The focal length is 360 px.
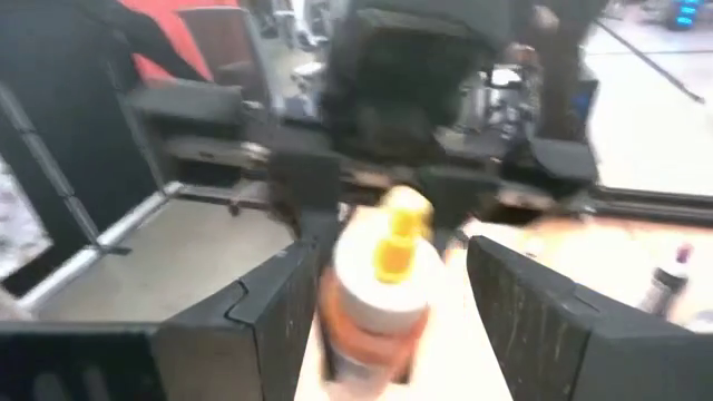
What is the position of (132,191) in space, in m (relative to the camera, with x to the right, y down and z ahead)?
(-1.339, -0.046, 2.151)

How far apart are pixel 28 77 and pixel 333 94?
209.9cm

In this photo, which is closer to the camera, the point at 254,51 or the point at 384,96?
the point at 384,96

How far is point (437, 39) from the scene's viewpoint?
0.443ft

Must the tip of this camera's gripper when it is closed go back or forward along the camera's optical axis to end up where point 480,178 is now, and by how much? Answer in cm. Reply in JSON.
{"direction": "forward", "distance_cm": 4.3}

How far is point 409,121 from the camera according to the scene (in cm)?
15.6

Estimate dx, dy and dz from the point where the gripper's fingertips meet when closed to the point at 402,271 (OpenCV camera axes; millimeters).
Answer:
(3, 2, -9)

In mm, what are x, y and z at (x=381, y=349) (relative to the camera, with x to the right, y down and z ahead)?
(8, 46, 108)

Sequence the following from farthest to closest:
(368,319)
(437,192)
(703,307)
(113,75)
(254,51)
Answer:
(113,75) > (254,51) > (703,307) > (437,192) > (368,319)

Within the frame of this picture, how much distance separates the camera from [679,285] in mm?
417

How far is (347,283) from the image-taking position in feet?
0.341

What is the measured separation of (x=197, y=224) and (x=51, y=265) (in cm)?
69.9

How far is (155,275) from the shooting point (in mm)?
1768

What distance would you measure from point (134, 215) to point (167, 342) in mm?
2488

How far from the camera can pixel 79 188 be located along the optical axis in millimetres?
1851

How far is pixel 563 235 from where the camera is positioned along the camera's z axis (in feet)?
1.960

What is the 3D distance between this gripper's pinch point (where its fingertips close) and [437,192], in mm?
54

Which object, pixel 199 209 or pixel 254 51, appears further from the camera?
pixel 199 209

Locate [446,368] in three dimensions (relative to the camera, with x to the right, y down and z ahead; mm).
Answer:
(110, 203, 428)

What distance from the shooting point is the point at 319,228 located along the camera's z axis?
0.146 metres

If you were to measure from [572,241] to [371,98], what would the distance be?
1.862ft

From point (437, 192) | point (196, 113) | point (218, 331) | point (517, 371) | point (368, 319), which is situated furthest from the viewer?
point (437, 192)

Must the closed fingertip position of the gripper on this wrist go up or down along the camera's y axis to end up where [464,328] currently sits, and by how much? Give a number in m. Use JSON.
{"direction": "down", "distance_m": 0.152}

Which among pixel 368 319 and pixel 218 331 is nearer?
pixel 218 331

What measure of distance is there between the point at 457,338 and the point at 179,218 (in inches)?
82.23

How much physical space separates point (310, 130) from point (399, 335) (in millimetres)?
95

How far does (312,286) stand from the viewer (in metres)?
0.104
